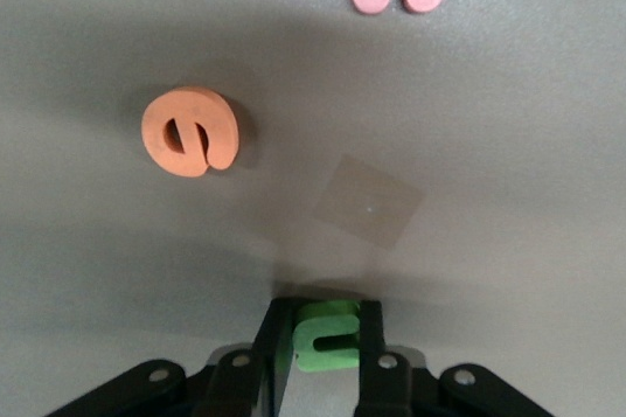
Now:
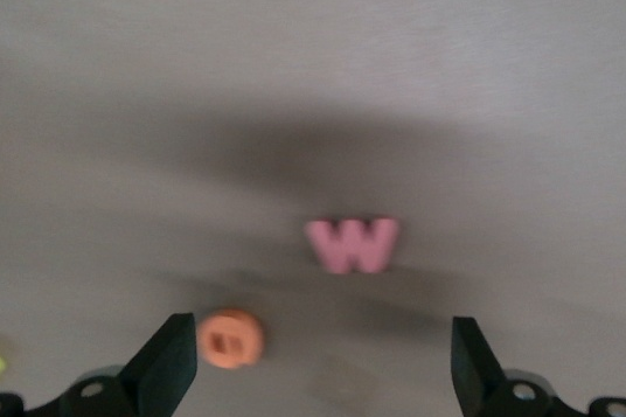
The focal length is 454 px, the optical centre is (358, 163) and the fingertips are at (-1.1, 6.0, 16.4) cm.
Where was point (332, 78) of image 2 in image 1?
out of view
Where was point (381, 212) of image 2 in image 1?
out of view
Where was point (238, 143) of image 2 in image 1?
out of view
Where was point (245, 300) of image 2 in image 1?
[212, 70]
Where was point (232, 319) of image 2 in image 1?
[193, 93]
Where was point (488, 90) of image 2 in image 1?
out of view
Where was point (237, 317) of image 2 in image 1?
[201, 91]
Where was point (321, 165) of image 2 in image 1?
out of view
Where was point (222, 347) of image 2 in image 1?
[177, 141]
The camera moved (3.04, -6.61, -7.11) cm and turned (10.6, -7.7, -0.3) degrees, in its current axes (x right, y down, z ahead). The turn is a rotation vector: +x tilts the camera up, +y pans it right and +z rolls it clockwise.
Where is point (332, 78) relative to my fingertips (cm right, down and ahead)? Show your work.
Match in image 1: out of view, so can't triangulate
Estimated depth ≈ 19.2 cm
Right of the camera = (x - centre x) * depth / focal length = (332 - 358) * 19.2 / 454 = -1.1 cm
Down from the camera = (y - centre y) * depth / focal length = (78 - 163) * 19.2 / 454 = -3.6 cm
Offset = (right, down, depth) - fingertips = (-1.1, -3.6, 19.2) - (-1.1, 6.0, 16.4) = (0.0, -9.6, 2.8) cm
If I closed now, would that point be between the fingertips? no
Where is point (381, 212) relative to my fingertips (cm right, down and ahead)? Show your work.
Match in image 1: out of view, so can't triangulate
Estimated depth ≈ 19.8 cm
Right of the camera = (x - centre x) * depth / focal length = (381 - 358) * 19.8 / 454 = 1.0 cm
Down from the camera = (y - centre y) * depth / focal length = (212 - 163) * 19.8 / 454 = 2.1 cm
Offset = (right, down, depth) - fingertips = (1.0, 2.1, 19.8) - (-1.1, 6.0, 16.4) = (2.1, -3.9, 3.4) cm
If I closed now, would that point be between the fingertips? no
